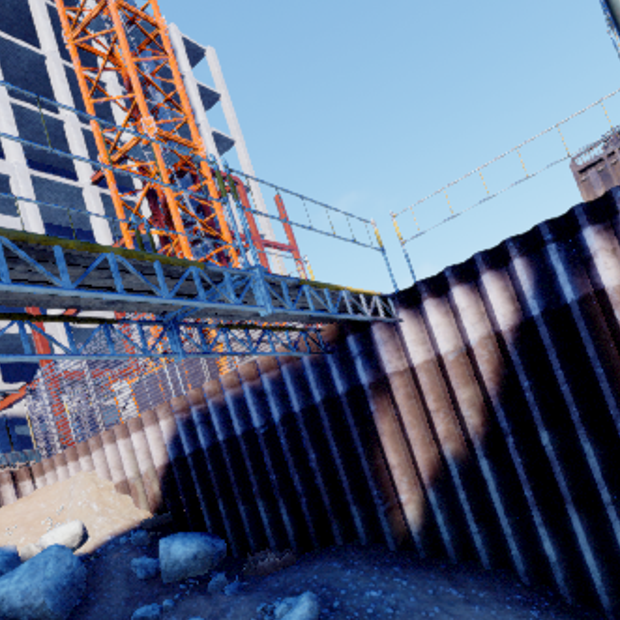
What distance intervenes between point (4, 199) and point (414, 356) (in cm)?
2877

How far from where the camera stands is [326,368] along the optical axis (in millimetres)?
10774

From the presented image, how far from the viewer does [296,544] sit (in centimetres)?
1075

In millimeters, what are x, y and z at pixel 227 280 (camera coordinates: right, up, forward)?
(-862, 264, 6447)

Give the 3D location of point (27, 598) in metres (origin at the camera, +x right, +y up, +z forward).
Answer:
(-4.60, -4.74, 9.26)

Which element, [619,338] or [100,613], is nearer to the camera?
[619,338]

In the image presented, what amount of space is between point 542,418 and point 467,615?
3023 mm

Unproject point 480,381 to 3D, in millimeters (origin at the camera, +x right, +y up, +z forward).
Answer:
(2649, -1161, 9170)

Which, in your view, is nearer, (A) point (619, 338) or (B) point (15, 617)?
(A) point (619, 338)

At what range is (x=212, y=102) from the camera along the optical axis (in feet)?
164

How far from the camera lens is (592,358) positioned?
8.27 metres

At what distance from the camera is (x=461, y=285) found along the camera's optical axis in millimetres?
9426

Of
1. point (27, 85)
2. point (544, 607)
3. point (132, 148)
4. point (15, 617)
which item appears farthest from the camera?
point (27, 85)

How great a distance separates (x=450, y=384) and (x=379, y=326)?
1.57 meters

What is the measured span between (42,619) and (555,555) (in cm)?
821

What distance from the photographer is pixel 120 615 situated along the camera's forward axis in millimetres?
9373

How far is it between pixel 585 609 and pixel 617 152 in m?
10.5

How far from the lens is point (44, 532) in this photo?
12827 millimetres

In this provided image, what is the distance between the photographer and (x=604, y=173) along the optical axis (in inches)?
585

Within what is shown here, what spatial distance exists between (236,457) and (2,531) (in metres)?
6.16

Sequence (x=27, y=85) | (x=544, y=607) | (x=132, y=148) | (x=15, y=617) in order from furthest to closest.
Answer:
(x=27, y=85) > (x=132, y=148) > (x=15, y=617) > (x=544, y=607)

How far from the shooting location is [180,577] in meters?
9.93

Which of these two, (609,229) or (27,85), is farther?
(27,85)
